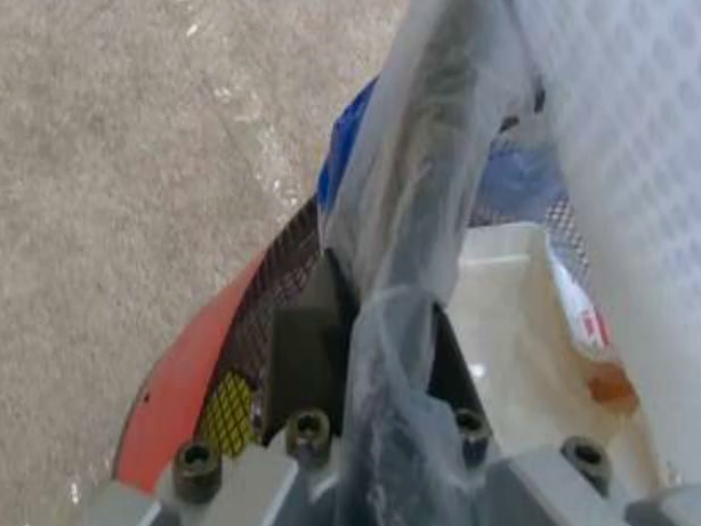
Now find how far the spot at (198, 504) is from the spot at (365, 140). Use centimeters. Digits only.
Answer:
7.7
please estimate depth for the spot at (396, 410)
Use centimeters. Digits only.
Answer:
9.9
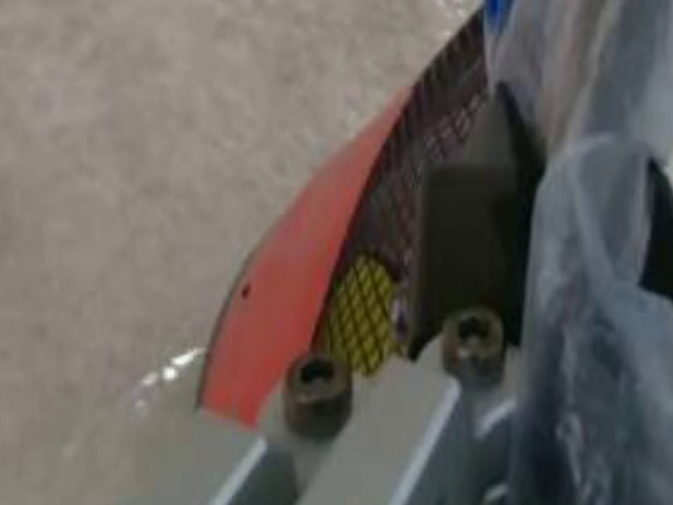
Now find how far the spot at (162, 149) is from the spot at (462, 298). Use centimeters. Digits only.
Answer:
33.7
please estimate depth for the spot at (529, 83)
Use centimeters. Digits only.
Answer:
12.7
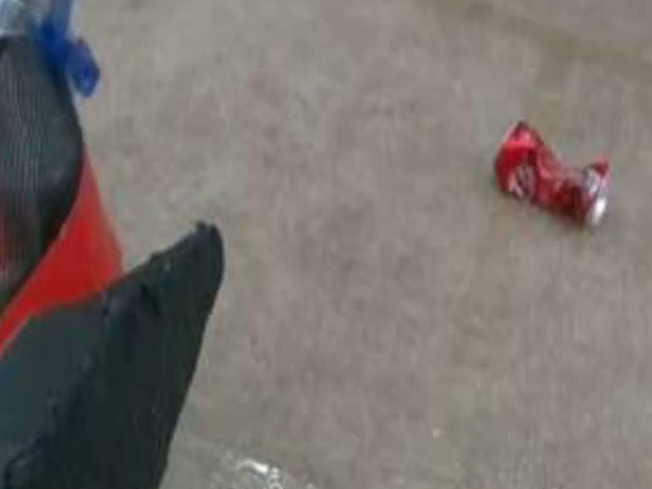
Now find how far the spot at (367, 205) is from the spot at (492, 372). Use centimeters. Digits only.
Answer:
20.3
please estimate depth for the spot at (591, 378)
Use centimeters. Digits only.
Answer:
65.2
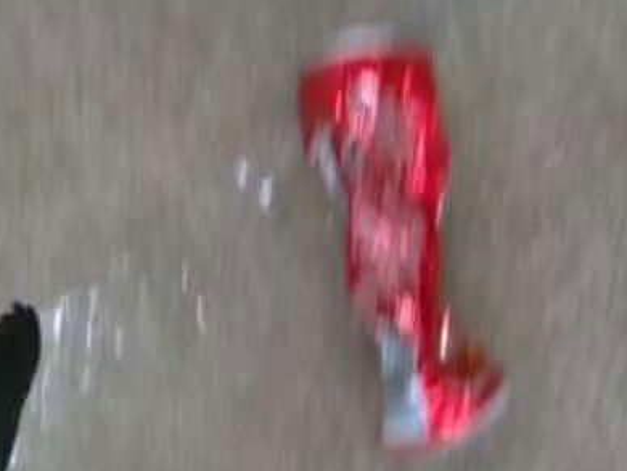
Now find how far the spot at (299, 286) is from the spot at (438, 418). Use centimeters. Digits only.
Answer:
6.9
please estimate depth for the spot at (441, 153)
Use centimeters. Digits only.
Answer:
30.5
